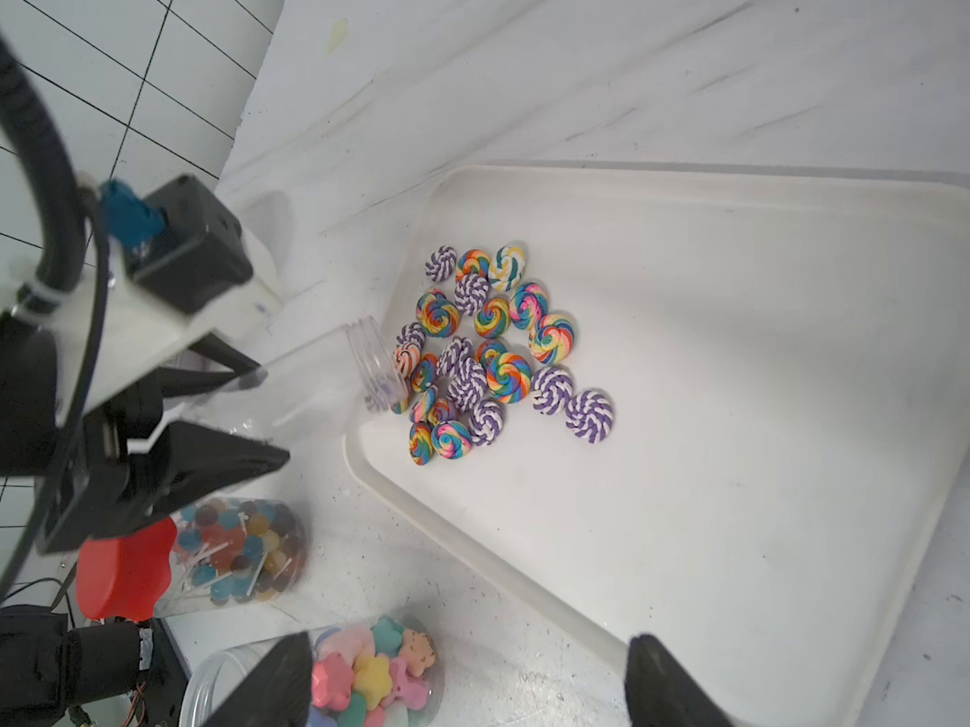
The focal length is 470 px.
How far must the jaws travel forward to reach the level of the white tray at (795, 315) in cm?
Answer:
13.7
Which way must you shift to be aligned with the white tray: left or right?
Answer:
right
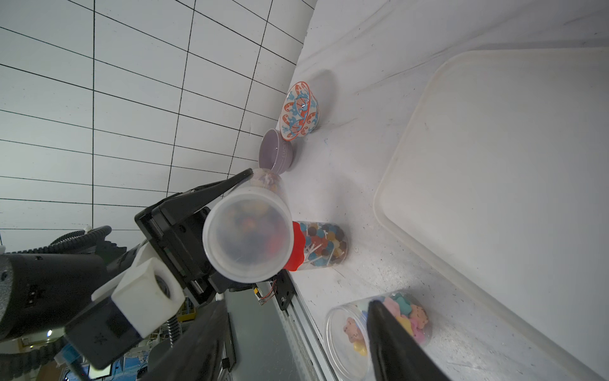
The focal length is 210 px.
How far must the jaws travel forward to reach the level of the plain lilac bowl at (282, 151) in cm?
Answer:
42.7
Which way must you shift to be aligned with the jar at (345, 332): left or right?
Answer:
right
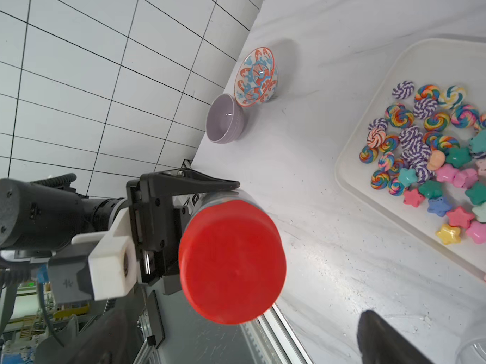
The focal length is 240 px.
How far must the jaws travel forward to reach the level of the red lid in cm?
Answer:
4.3
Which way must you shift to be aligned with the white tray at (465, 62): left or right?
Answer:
right
